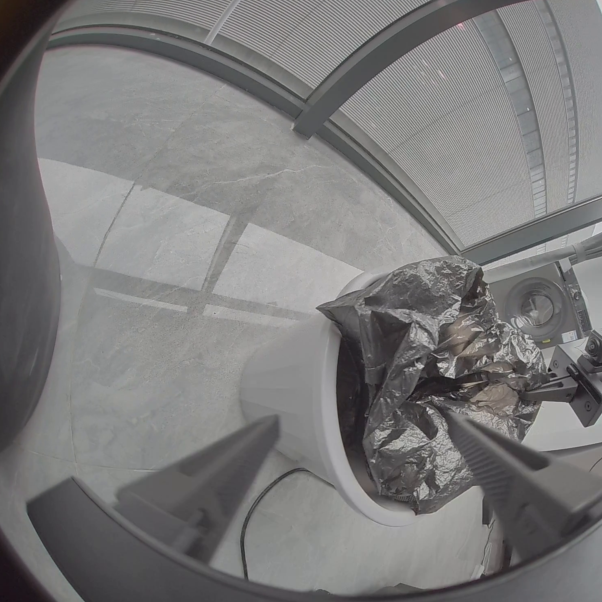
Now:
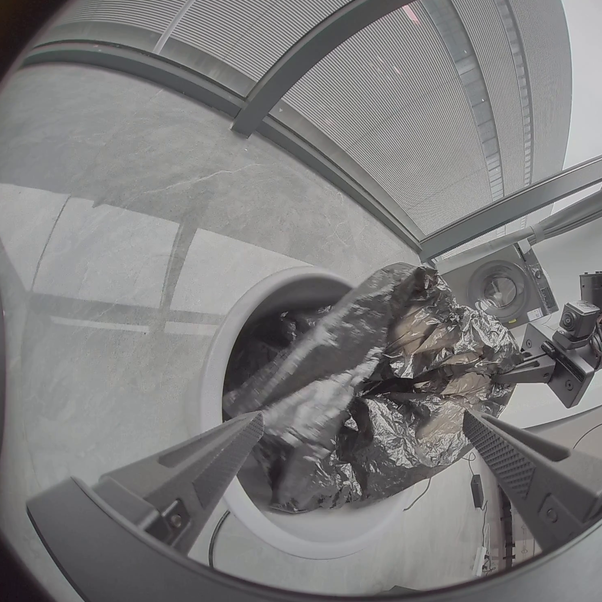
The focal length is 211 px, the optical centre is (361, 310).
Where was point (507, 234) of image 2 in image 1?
[548, 251]
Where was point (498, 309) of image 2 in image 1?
[533, 328]
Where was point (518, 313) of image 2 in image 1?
[553, 333]
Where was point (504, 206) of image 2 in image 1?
[547, 222]
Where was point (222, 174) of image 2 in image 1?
[287, 173]
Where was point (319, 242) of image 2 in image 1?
[371, 245]
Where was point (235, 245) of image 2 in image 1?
[299, 241]
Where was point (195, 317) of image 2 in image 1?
[262, 304]
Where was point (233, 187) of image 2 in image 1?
[297, 186]
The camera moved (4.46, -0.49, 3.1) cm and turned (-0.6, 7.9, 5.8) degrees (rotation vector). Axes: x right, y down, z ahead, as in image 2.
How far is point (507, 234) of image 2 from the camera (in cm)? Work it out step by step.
Same point in image 1: (548, 251)
Lens distortion: too large to triangulate
Estimated depth: about 139.1 cm
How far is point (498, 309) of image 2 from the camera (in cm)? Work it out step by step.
Same point in image 1: (533, 328)
Lens distortion: too large to triangulate
Estimated depth: about 135.4 cm
